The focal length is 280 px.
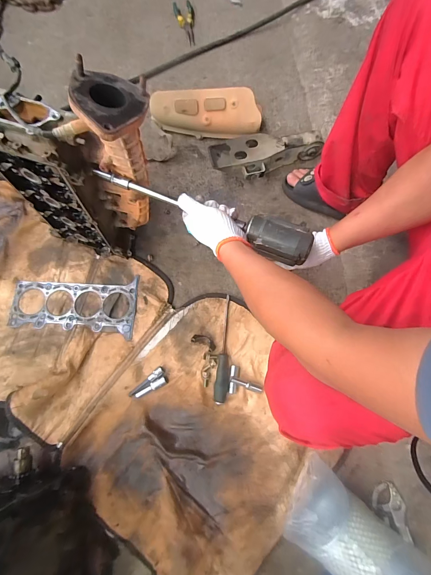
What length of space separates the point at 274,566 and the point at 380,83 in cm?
92.6

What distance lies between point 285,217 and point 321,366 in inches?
23.57

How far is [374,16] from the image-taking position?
0.901 metres

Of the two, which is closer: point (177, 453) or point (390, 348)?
point (390, 348)

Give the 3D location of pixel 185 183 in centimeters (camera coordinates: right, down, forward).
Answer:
(-9.2, -31.5, 82.9)

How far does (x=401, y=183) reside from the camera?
41.5 centimetres

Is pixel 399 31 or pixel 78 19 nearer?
pixel 399 31

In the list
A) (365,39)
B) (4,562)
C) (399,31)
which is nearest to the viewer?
(399,31)

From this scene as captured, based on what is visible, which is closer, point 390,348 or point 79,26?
point 390,348

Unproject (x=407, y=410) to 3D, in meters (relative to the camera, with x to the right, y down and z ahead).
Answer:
(0.151, 0.097, 0.218)

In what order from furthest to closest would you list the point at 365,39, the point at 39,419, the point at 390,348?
the point at 365,39
the point at 39,419
the point at 390,348

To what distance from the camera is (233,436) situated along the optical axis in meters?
0.642

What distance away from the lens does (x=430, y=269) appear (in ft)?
1.284

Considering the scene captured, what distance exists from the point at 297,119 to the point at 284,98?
9.9 centimetres

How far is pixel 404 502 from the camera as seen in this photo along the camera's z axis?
611mm

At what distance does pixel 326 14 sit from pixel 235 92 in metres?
0.518

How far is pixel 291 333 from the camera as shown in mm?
295

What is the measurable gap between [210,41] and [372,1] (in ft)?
1.830

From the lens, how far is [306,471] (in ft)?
2.067

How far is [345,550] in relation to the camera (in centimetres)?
49.8

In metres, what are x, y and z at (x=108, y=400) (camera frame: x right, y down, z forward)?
(-0.253, 0.267, 0.651)

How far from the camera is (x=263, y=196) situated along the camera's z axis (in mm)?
805

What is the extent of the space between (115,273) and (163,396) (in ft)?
1.117
